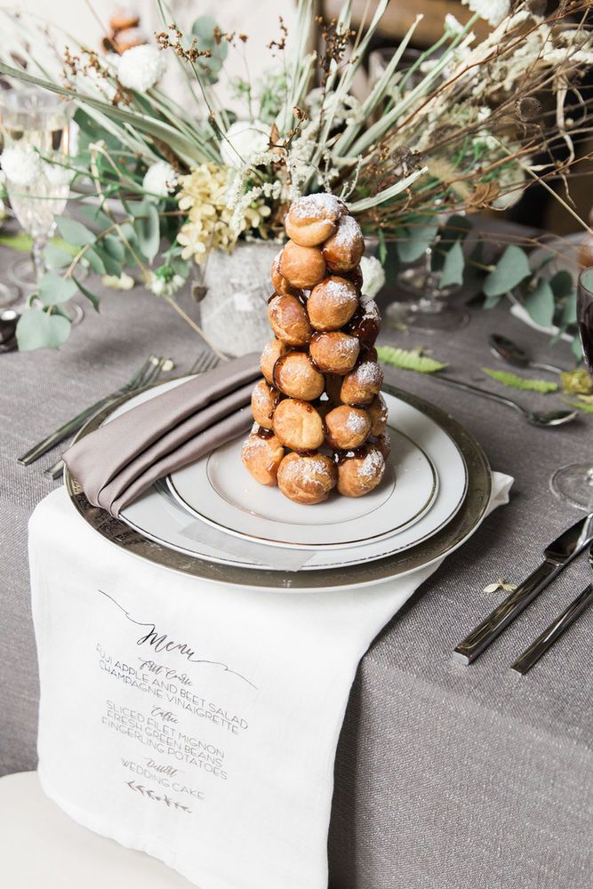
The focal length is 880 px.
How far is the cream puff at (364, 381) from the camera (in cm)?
76.0
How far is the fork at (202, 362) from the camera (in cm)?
112.6
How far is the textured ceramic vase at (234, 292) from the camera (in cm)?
110.7
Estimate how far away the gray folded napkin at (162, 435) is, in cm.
82.9
